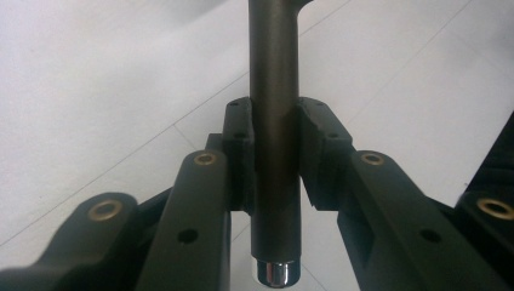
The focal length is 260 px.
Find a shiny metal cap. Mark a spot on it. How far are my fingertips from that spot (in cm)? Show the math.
Where the fingertips would meet: at (268, 134), depth ~ 10.8 cm
Shiny metal cap: at (277, 275), depth ~ 10.2 cm
Forward = object depth - fingertip depth = 10.2 - 10.8 = -0.6 cm
Right of the fingertips ~ 0.3 cm
Down from the fingertips ~ 5.5 cm
Straight-line distance = sqrt(forward**2 + right**2 + down**2) = sqrt((-0.6)**2 + 0.3**2 + 5.5**2) = 5.5 cm
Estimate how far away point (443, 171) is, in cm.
22.6
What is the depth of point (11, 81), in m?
0.19
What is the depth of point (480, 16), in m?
0.32
